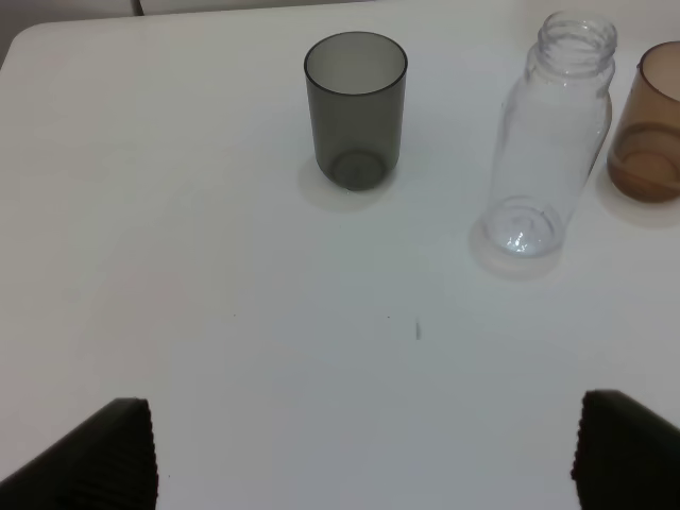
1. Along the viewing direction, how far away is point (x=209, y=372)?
In camera coordinates, point (x=209, y=372) has a depth of 39.2 cm.
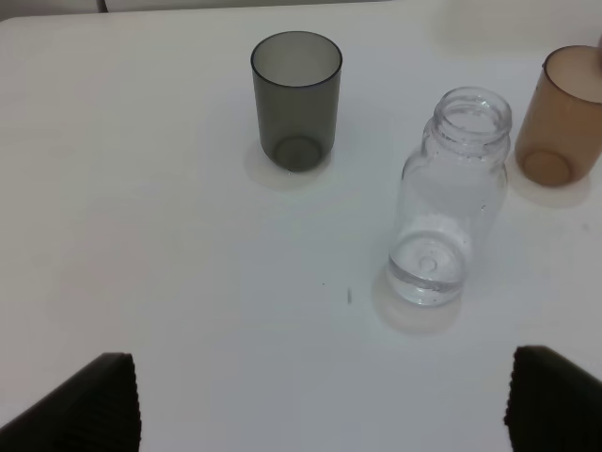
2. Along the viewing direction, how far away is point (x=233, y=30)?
In camera coordinates, point (x=233, y=30) has a depth of 61.9 cm.
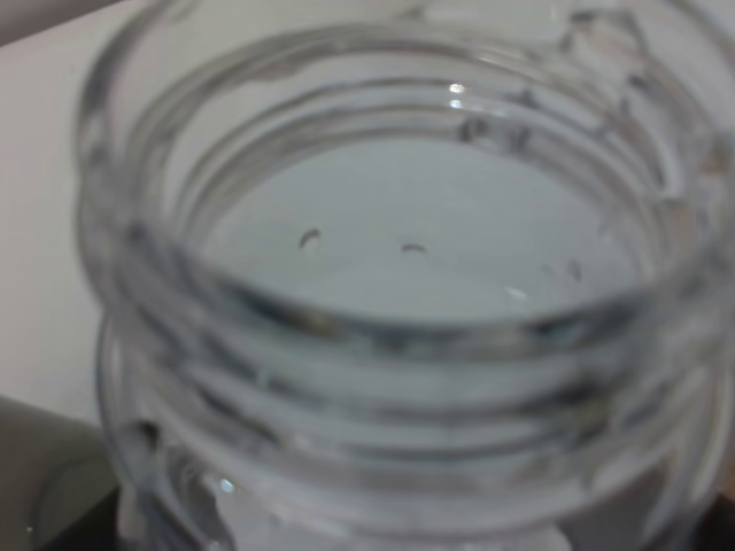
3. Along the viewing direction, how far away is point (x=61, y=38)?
In camera coordinates, point (x=61, y=38) has a depth of 28.3 cm.
